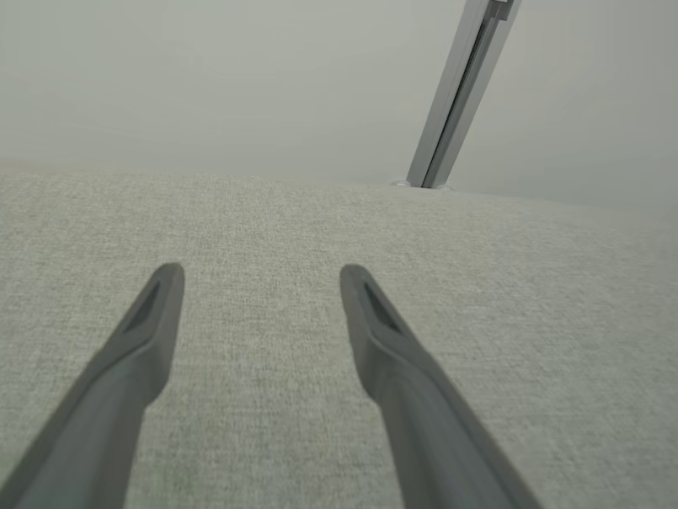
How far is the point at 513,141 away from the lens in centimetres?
64.9

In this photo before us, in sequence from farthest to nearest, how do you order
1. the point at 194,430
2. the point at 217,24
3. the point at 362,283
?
the point at 217,24, the point at 194,430, the point at 362,283

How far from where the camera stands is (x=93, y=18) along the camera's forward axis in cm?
44.8

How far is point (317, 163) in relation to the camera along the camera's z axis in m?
0.609

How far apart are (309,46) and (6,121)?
1.378 ft

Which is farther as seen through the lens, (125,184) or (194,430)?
(125,184)

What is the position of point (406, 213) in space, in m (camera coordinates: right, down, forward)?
(0.042, -0.026, 0.275)

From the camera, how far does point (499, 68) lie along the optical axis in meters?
0.578

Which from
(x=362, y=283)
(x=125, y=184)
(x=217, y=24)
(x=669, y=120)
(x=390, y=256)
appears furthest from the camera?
(x=669, y=120)

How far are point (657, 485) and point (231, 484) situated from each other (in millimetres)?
131

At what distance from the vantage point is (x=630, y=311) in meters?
0.221

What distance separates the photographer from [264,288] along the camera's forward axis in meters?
0.181

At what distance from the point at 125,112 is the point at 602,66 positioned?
0.643 m

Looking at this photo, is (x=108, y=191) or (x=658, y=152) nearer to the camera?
(x=108, y=191)

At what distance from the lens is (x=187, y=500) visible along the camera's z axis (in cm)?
10.5

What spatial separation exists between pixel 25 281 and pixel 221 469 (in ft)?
0.380

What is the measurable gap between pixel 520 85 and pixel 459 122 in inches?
3.50

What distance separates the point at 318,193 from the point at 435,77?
37.0 centimetres

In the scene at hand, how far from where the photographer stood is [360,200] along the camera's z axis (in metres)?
0.285

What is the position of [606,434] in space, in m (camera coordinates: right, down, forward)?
(0.090, 0.061, 0.153)

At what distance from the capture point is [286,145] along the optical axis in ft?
1.917

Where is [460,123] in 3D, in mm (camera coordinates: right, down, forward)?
(169, -185, 616)
